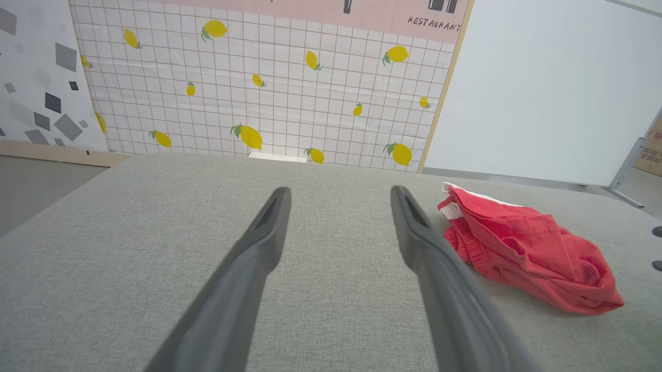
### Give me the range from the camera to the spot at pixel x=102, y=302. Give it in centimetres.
20.3 cm

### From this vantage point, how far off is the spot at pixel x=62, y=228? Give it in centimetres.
27.5 cm

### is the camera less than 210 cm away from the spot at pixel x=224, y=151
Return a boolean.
True

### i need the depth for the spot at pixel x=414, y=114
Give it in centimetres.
91.9 cm

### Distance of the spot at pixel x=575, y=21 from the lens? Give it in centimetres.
92.1 cm

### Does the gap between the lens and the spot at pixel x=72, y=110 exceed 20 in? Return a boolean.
True

